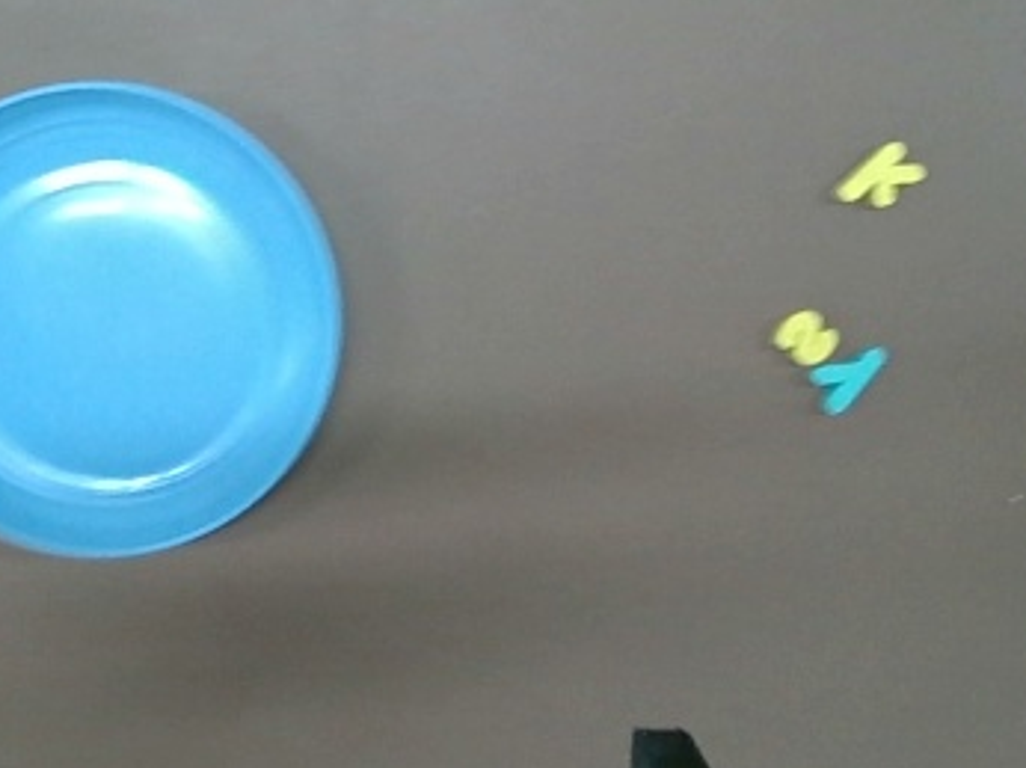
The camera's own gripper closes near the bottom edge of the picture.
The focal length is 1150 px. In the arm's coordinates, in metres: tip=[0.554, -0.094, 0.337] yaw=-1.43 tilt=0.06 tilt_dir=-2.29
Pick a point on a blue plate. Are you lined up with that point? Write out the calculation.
Blue plate: pixel (99, 286)
Where the gripper would land: (316, 368)
Error right in the picture ≈ -0.092 m
Error up in the picture ≈ 0.036 m
Picture right, in the arm's axes = (cos(yaw), sin(yaw)) = (cos(-1.43), sin(-1.43)) = (0.140, -0.990)
Picture up, in the arm's axes = (-sin(yaw), cos(yaw)) = (0.990, 0.140)
Move = error right × picture right + error up × picture up = -0.092 × (0.140, -0.990) + 0.036 × (0.990, 0.140) = (0.023, 0.096) m
Target = tip + move = (0.554, -0.094) + (0.023, 0.096) = (0.577, 0.002) m
Distance to move = √(0.023² + 0.096²) = 0.099 m
Lined up (within 0.02 m)? 0.099 ≥ 0.02, so no
